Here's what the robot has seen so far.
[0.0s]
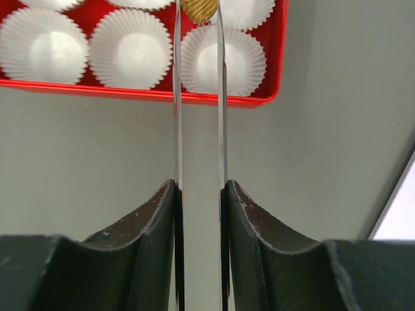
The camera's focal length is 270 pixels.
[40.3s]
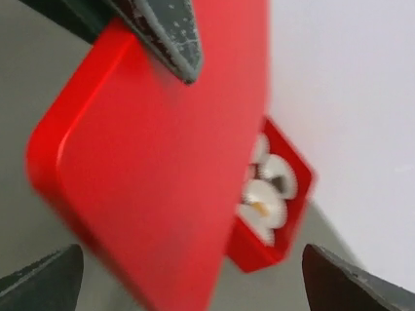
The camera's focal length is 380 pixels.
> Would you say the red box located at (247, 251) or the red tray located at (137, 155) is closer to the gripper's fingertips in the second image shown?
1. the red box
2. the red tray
2. the red tray
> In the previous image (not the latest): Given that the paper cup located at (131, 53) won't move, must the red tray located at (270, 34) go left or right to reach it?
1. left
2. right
1. left
